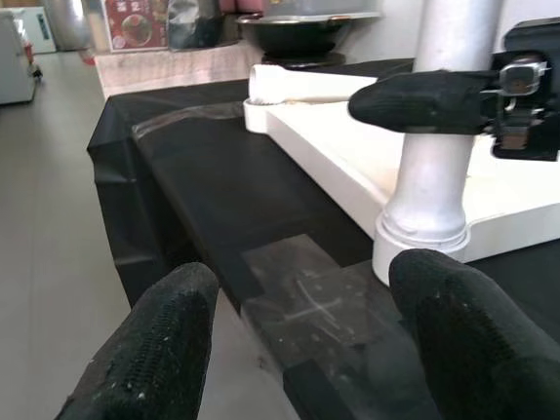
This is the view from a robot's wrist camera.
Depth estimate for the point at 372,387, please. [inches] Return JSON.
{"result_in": 7.5}
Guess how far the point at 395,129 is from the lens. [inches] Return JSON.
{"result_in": 7.7}
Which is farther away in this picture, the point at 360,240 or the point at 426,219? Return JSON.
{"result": "point at 360,240"}
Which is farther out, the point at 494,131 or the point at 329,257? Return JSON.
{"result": "point at 329,257"}
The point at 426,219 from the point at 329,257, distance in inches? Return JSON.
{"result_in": 3.1}
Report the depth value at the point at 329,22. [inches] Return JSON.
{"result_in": 41.0}
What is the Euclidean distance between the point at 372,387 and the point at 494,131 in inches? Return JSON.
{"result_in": 5.2}
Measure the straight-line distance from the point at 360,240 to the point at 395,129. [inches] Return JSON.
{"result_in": 4.5}
